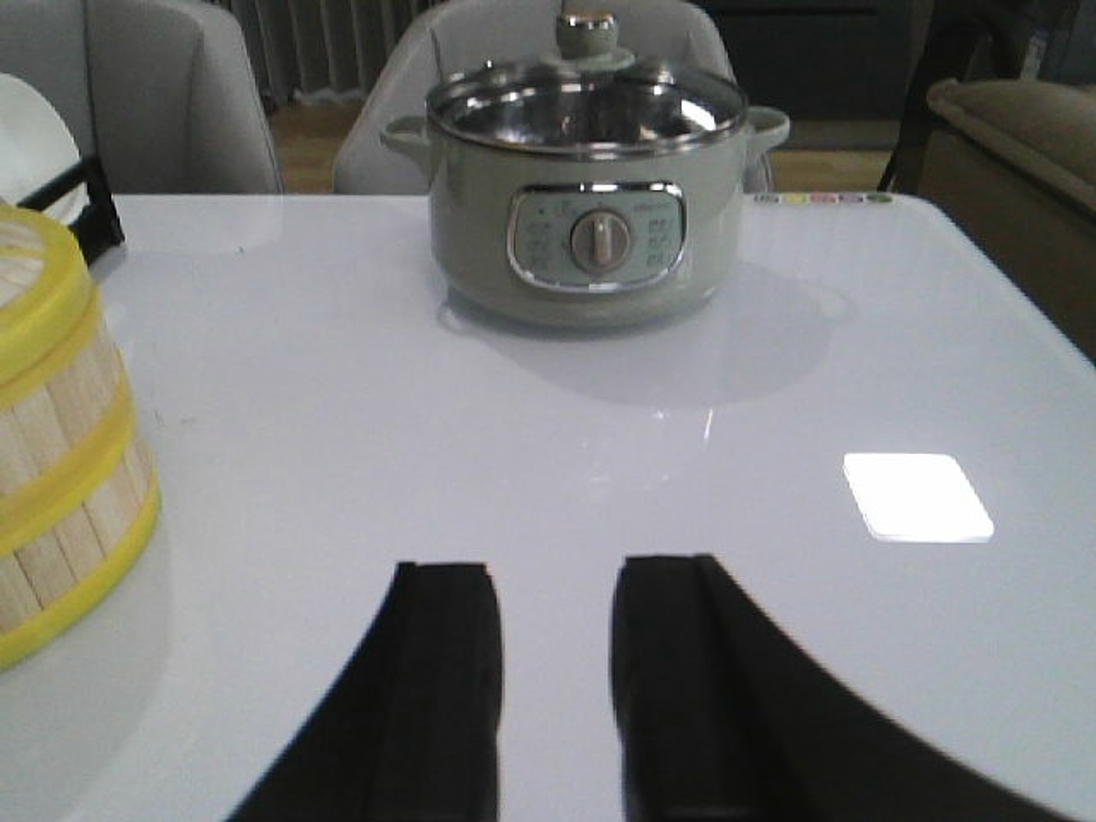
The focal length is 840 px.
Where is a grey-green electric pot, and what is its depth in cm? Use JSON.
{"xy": [584, 175], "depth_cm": 54.1}
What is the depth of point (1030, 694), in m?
0.37
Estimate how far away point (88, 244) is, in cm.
73.4
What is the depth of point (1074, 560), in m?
0.44
